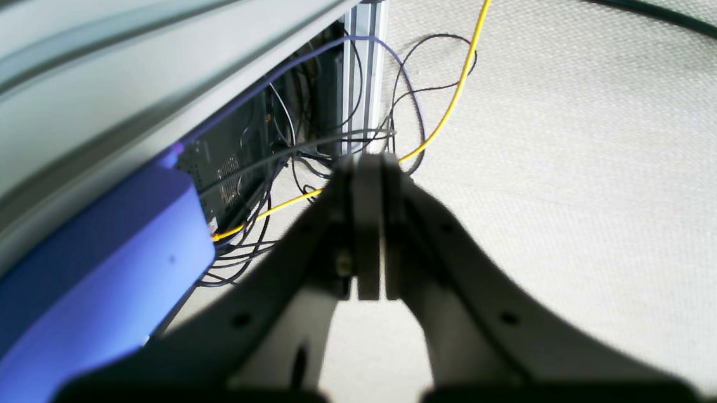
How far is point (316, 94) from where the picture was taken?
0.587m

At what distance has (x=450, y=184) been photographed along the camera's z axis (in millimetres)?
664

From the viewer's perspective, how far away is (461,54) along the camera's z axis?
528mm

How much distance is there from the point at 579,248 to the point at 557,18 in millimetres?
445

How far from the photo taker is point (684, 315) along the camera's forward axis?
72.3 centimetres

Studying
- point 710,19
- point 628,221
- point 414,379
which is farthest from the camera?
point 414,379

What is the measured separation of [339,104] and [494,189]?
32.9cm

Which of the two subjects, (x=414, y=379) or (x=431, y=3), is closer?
(x=431, y=3)

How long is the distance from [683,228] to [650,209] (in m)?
0.080

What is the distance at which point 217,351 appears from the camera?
2.17 inches

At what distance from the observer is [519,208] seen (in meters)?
0.658

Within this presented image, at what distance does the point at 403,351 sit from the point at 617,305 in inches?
22.14

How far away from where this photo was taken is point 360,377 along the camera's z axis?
45.41 inches

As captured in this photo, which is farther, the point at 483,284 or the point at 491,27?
the point at 491,27

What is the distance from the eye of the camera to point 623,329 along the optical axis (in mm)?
788

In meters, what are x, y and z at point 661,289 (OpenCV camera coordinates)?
(0.641, 0.186, 0.696)

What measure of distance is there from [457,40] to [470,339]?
546mm

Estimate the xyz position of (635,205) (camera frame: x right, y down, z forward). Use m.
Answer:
(0.504, 0.008, 0.600)

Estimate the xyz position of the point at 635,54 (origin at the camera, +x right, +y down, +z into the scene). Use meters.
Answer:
(0.399, -0.211, 0.471)

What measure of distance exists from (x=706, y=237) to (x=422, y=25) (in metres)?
0.651

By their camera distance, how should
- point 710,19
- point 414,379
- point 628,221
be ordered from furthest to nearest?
point 414,379
point 628,221
point 710,19

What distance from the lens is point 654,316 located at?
745mm
